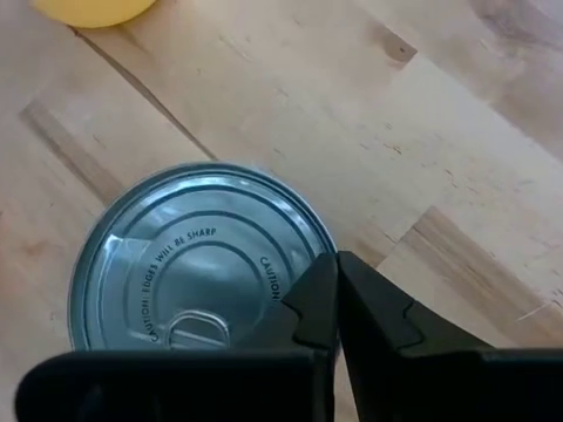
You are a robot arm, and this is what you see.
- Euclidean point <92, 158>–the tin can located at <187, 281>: 7.6 centimeters
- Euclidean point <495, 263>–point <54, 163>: 18.1 centimeters
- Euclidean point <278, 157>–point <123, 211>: 5.9 centimeters
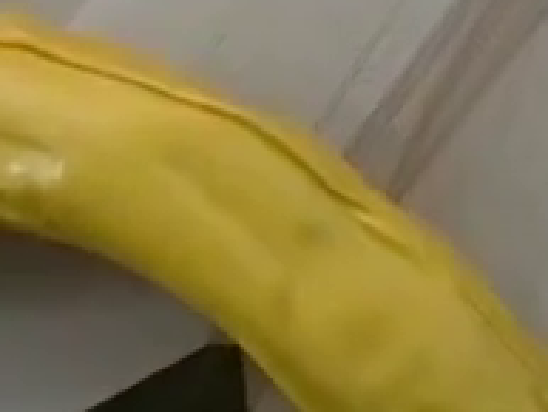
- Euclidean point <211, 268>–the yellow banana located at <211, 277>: 0.1 centimeters
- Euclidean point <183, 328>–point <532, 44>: 6.6 centimeters
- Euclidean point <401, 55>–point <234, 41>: 2.5 centimeters
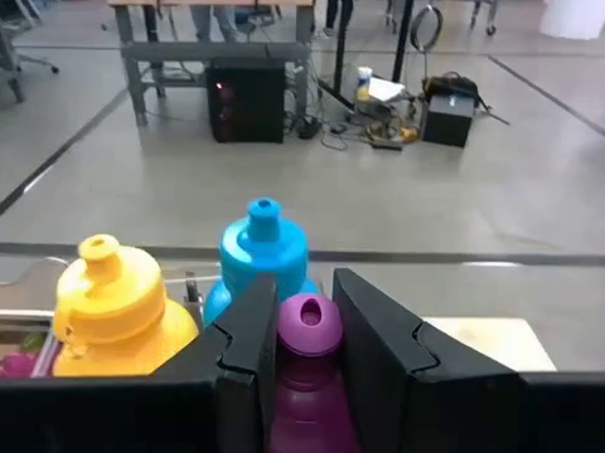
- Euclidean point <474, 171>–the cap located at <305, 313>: 266.7 centimeters
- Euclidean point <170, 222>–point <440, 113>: 186.0 centimeters
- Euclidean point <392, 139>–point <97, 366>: 277.5 centimeters
